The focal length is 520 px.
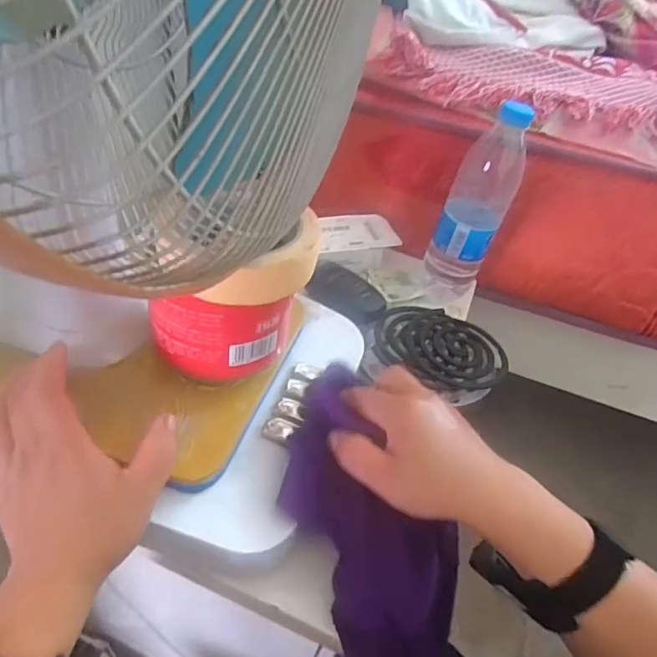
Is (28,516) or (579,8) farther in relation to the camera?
(579,8)

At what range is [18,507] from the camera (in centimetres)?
29.8

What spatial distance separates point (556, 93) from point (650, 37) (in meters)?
0.226

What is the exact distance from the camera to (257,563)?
331 mm

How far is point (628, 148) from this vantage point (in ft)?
1.963

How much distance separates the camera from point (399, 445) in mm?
339

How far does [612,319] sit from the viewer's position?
64.5cm

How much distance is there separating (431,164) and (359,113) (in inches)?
4.31

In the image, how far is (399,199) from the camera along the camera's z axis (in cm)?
65.9

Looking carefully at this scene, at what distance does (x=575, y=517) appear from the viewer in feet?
1.060

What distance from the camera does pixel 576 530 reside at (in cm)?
31.5

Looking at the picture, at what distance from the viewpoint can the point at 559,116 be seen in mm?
597

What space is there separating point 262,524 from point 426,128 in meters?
0.492

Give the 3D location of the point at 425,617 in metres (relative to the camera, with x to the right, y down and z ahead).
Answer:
(0.067, 0.201, 0.359)

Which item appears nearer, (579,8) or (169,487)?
(169,487)

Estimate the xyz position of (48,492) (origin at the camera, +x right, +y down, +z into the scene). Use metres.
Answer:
(-0.160, 0.094, 0.294)

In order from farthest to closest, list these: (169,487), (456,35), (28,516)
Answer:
(456,35) > (169,487) > (28,516)

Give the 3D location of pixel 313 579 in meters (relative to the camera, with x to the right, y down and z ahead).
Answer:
(-0.011, 0.181, 0.371)

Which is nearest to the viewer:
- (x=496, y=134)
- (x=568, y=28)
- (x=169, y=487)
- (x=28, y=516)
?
(x=28, y=516)

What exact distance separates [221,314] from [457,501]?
0.627 feet

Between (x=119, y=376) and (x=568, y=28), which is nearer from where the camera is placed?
(x=119, y=376)

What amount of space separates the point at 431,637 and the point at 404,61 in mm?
586

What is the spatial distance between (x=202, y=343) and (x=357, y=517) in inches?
6.02
